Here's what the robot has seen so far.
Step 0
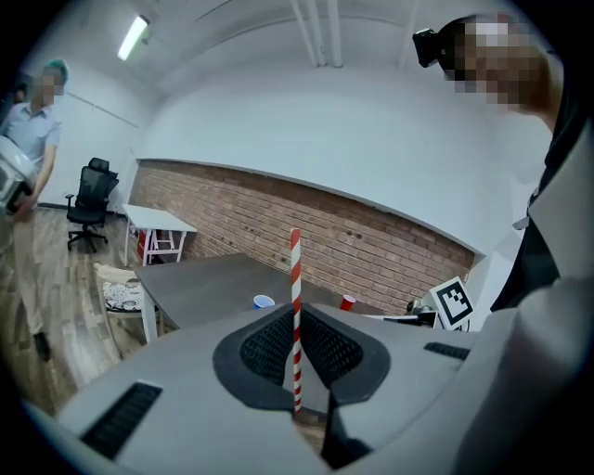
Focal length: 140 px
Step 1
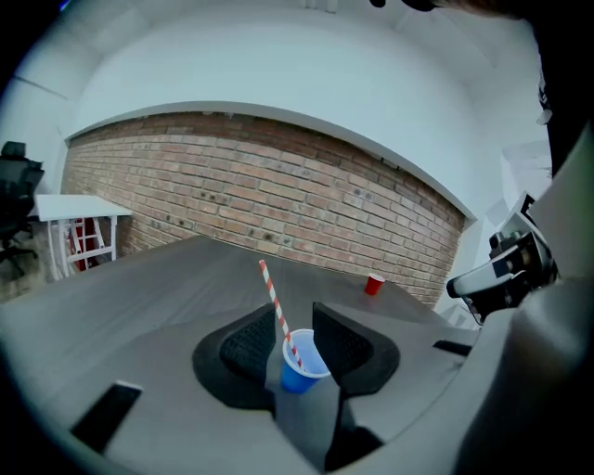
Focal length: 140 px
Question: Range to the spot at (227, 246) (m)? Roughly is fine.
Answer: Measured from the camera, the spot at (227, 246) is 0.66 m away.

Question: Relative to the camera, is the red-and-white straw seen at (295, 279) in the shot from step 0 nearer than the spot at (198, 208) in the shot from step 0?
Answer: Yes.

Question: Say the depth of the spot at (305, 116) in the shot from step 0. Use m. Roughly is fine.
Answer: The distance between the camera and the spot at (305, 116) in the shot from step 0 comes out to 0.94 m.

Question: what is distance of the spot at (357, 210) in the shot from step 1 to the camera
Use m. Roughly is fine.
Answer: The camera is separated from the spot at (357, 210) in the shot from step 1 by 0.74 m.

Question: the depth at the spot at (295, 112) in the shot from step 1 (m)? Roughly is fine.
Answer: The range from the camera to the spot at (295, 112) in the shot from step 1 is 0.52 m.

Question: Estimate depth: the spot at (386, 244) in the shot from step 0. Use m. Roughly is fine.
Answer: The scene depth at the spot at (386, 244) in the shot from step 0 is 0.92 m.

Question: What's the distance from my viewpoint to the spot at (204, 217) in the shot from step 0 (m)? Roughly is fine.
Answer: The estimated depth of the spot at (204, 217) in the shot from step 0 from the camera is 1.32 m.

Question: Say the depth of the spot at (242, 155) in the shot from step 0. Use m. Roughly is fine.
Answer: The depth of the spot at (242, 155) in the shot from step 0 is 1.07 m.

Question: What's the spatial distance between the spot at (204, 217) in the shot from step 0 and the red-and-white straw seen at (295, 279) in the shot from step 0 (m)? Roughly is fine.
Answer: A straight line from the spot at (204, 217) in the shot from step 0 to the red-and-white straw seen at (295, 279) in the shot from step 0 would be 1.57 m long.

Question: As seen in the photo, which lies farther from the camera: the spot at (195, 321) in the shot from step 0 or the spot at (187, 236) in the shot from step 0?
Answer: Ranking the spot at (195, 321) in the shot from step 0 and the spot at (187, 236) in the shot from step 0 by depth, the farther comes out as the spot at (187, 236) in the shot from step 0.

